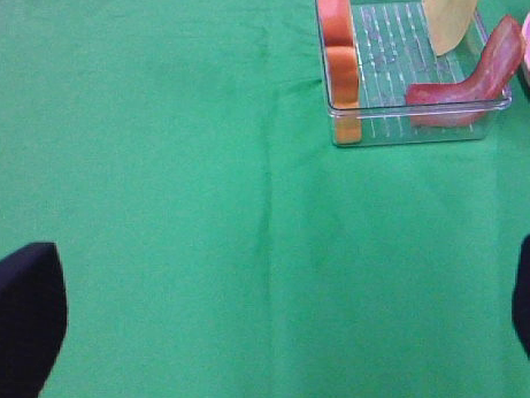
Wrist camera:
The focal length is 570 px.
Q: Approach-axis distance from fingertips to the thin yellow cheese slice at 450,1, please. Give it in centimeters. Number only.
A: 39.9
Q: Looking down from my wrist, is the thin yellow cheese slice at 450,1 off to my left?
A: no
